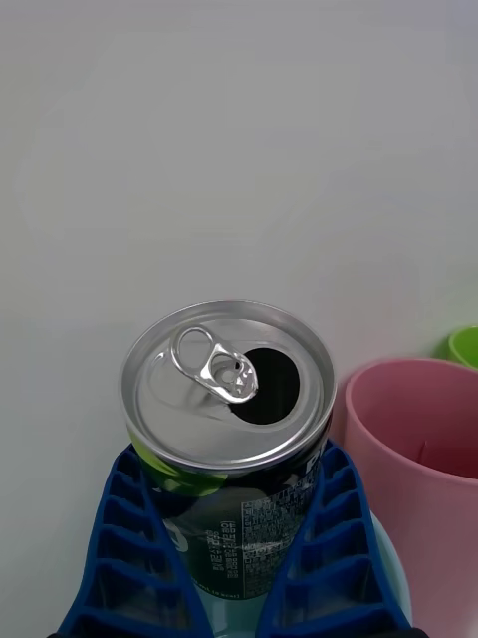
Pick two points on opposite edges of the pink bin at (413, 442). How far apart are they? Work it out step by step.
Physical size ≈ 20.1 cm
Edges: (411, 359), (411, 587)
Size in pixels = 587 - 359 = 228 px
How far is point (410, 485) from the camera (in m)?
0.285
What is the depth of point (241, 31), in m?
0.220
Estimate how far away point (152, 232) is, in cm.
23.1
